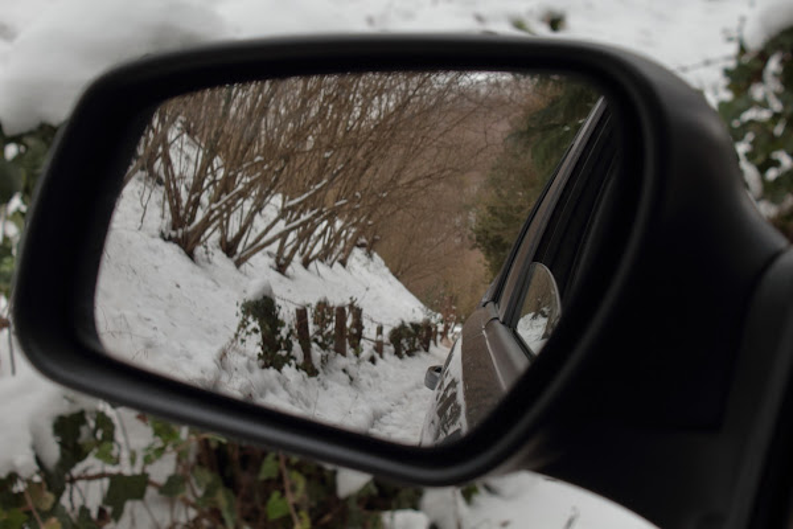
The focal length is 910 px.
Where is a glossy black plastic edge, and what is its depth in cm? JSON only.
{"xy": [177, 73], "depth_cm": 30.8}
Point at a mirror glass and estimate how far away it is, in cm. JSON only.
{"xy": [333, 238], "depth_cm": 28.9}
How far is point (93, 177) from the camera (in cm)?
31.6
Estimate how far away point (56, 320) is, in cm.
31.3
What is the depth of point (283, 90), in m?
0.31
